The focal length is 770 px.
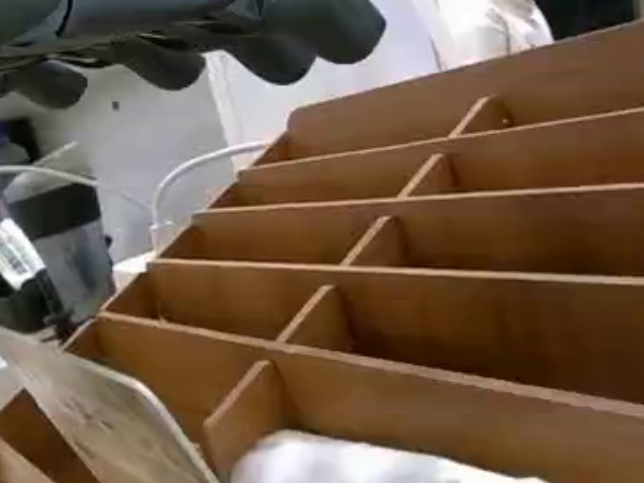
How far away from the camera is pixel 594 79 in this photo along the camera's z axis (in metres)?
0.205

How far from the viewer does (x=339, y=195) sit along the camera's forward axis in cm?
24.0

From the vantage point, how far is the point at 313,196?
0.249 m

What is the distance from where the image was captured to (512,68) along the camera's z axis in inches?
8.63
